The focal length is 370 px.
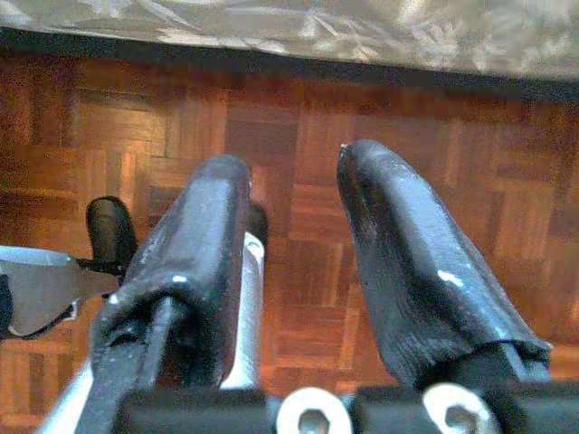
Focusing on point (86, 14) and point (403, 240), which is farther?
point (86, 14)

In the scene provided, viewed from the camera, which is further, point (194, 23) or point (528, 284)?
point (528, 284)

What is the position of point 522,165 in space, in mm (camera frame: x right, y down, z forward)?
(460, -94, 702)

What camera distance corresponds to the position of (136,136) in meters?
0.652

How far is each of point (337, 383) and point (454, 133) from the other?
0.549 metres

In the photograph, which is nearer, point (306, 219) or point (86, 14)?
point (86, 14)

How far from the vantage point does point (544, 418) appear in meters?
0.050

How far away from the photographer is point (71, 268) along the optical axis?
0.433m

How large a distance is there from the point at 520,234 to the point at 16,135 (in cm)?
97.4

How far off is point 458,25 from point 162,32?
1.026 ft

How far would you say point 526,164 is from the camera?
70.2 cm

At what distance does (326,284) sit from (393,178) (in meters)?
0.653

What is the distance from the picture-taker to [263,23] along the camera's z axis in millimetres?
374

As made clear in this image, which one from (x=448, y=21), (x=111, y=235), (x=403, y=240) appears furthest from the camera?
(x=111, y=235)

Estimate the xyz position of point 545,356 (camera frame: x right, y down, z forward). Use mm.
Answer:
(45, 25, 62)

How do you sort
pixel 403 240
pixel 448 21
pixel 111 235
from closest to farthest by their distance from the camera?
1. pixel 403 240
2. pixel 448 21
3. pixel 111 235

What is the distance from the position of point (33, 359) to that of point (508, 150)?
1.014 meters

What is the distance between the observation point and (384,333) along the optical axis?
0.232ft

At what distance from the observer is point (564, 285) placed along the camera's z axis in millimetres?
740

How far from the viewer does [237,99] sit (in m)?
0.652

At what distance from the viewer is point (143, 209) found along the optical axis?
66.9cm

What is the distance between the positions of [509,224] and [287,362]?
1.721ft

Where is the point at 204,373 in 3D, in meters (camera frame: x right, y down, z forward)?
(-0.015, 0.029, 0.066)
